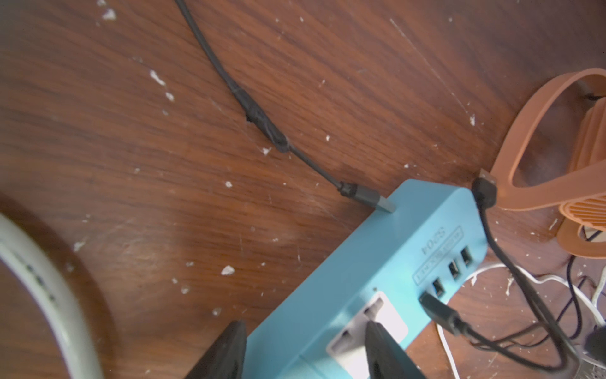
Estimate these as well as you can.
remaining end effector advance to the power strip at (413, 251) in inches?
0.6 in
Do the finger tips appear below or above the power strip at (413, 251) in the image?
below
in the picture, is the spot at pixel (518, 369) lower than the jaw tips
yes
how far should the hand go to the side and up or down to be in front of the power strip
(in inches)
2.0 in to the right; 0.9 in up
